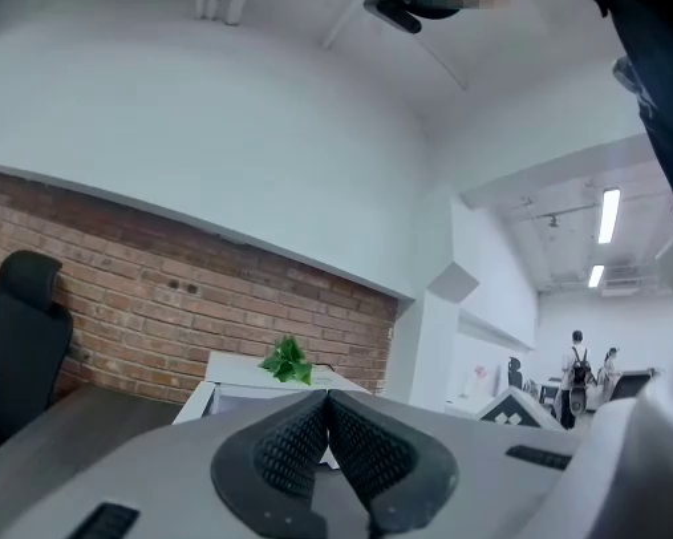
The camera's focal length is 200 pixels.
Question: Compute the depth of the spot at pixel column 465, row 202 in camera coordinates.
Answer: approximately 47.0 in

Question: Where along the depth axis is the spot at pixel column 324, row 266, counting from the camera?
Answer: approximately 31.8 in

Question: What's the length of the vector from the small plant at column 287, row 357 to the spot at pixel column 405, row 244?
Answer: approximately 34.1 in

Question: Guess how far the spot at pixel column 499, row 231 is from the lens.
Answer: approximately 93.4 in

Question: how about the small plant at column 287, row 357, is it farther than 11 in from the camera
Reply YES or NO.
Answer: YES

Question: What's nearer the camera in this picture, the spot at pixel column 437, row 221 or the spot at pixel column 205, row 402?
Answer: the spot at pixel column 205, row 402

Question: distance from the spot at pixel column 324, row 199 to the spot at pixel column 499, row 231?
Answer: approximately 109.8 in

